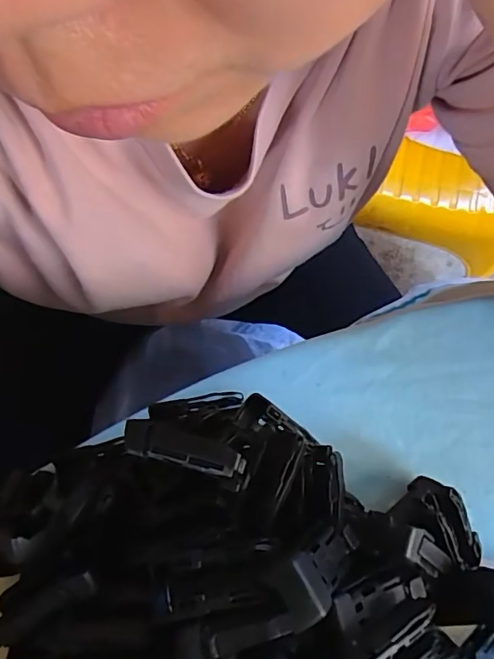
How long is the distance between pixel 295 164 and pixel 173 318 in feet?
0.507

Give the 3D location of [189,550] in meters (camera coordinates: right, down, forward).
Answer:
(-0.020, 0.077, 0.180)

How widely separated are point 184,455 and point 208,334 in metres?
0.319

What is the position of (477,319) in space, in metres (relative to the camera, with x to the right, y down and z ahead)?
(0.123, -0.005, 0.275)

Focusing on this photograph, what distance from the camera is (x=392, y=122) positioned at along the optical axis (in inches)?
9.35

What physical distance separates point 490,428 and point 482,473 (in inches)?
0.91

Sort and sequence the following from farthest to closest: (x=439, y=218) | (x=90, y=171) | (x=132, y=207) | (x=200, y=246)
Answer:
(x=439, y=218), (x=200, y=246), (x=132, y=207), (x=90, y=171)

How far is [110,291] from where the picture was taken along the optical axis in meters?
0.276

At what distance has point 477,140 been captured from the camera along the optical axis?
245mm

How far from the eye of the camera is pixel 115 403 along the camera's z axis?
1.528 ft

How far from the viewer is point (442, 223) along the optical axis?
0.785m

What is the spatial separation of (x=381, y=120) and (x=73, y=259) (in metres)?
0.156

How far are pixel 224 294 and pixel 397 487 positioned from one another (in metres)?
0.150

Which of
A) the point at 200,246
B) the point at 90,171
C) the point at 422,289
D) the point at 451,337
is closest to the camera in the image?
the point at 90,171

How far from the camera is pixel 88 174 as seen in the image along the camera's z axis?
21.5cm

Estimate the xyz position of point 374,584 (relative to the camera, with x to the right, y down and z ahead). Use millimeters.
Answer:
(49, 97, 196)

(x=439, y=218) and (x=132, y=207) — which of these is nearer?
(x=132, y=207)

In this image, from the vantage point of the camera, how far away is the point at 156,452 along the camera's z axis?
0.626ft

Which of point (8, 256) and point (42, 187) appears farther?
point (8, 256)

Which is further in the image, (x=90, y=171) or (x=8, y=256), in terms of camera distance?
(x=8, y=256)

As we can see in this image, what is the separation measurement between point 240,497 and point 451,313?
15.4 centimetres

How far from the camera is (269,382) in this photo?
265 millimetres

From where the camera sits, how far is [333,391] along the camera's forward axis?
0.864 ft
